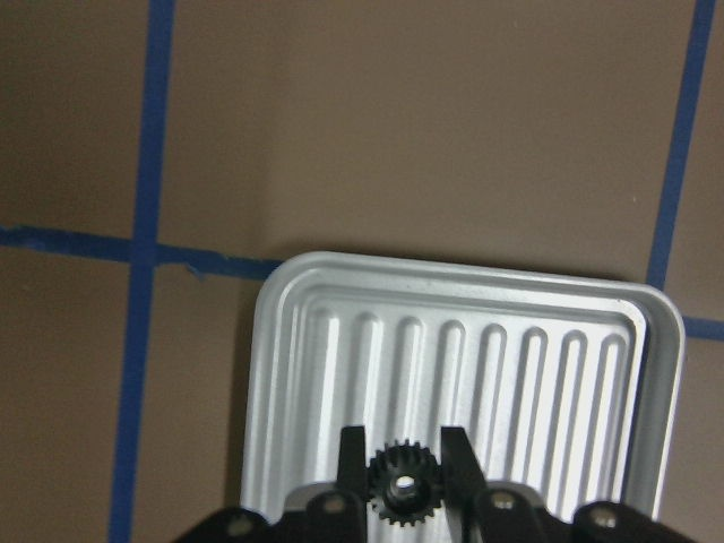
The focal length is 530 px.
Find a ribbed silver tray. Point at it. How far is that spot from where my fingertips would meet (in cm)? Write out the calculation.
Where the fingertips would meet: pixel (402, 460), depth ≈ 16.0 cm
Ribbed silver tray: pixel (474, 339), depth ≈ 24.2 cm
Forward = object depth − fingertip depth = 24.2 − 16.0 = 8.2 cm
Right of the fingertips ≈ 3.9 cm
Down from the fingertips ≈ -2.6 cm
Total distance = √(forward² + right² + down²) = √(8.2² + 3.9² + (-2.6)²) = 9.4 cm
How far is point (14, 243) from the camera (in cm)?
21.7
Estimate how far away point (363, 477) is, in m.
0.123
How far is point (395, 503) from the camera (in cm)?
12.8
